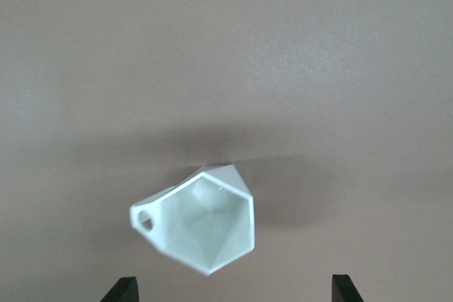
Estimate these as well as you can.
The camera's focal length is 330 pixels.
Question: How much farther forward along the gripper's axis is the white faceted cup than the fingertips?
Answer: 20.4 centimeters

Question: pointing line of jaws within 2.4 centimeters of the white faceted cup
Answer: No

